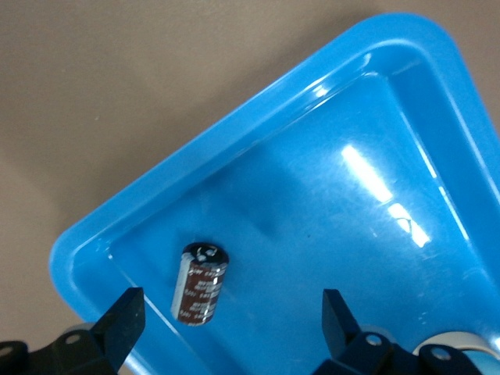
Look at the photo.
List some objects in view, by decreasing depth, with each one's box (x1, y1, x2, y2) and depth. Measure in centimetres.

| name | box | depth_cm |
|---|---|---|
| blue plastic tray | [50, 15, 500, 375] | 18.8 |
| brown cylindrical capacitor | [171, 243, 229, 326] | 18.3 |

